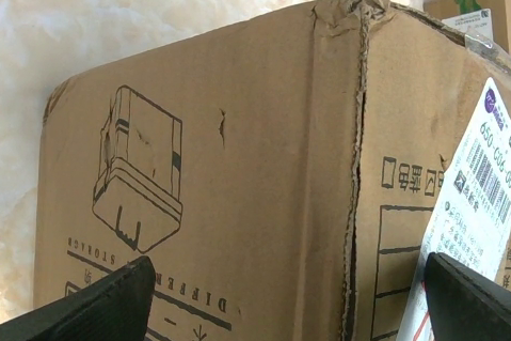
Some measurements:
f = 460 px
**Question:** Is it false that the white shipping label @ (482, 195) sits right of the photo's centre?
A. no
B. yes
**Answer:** A. no

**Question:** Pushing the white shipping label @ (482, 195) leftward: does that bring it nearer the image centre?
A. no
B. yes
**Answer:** B. yes

